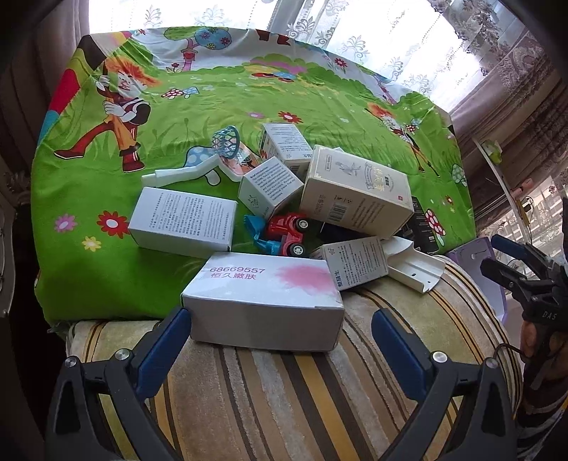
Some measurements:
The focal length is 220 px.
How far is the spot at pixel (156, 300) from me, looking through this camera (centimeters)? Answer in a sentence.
From the lens, the spot at pixel (156, 300) is about 15.4 centimeters away.
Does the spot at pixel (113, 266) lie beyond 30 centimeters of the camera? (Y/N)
N
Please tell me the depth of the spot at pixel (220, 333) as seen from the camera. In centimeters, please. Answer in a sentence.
From the viewpoint of this photo, the spot at pixel (220, 333) is 11.7 centimeters away.
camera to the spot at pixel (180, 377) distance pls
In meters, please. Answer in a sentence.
Measured from the camera, the spot at pixel (180, 377) is 0.101 meters away.
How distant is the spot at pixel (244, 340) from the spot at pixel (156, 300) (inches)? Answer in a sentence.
In the real scene, the spot at pixel (156, 300) and the spot at pixel (244, 340) are separated by 3.5 inches, point to point.
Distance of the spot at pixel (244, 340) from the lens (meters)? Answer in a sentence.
The estimated depth of the spot at pixel (244, 340) from the camera is 0.119 meters.
